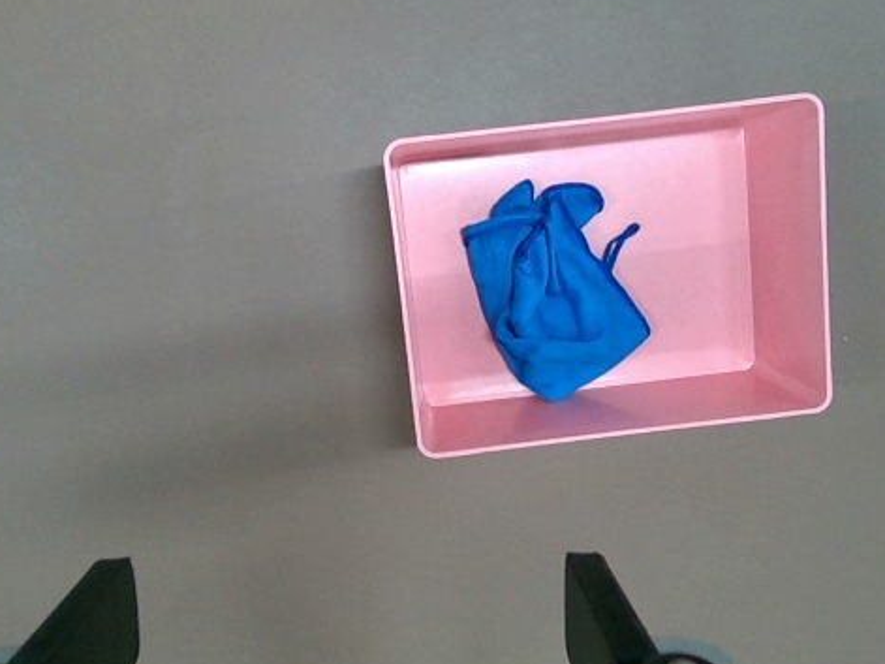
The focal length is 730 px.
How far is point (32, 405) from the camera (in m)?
0.65
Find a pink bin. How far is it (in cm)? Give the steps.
Pixel: (722, 179)
Edge pixels: (403, 300), (825, 252)
Apparent size = √((825 − 403)² + (300 − 252)²) = 425 px
Real size ≈ 33.5 cm
Distance = focal length × real size / apparent size = 730 × 33.5 / 425 = 57.5 cm
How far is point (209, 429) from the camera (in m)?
0.66
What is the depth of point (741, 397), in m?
0.60
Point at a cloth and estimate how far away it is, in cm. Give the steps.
Pixel: (564, 320)
Edge pixels: (517, 184), (609, 369)
Apparent size = √((609 − 517)² + (369 − 184)²) = 207 px
Real size ≈ 17.9 cm
Distance = focal length × real size / apparent size = 730 × 17.9 / 207 = 63.1 cm
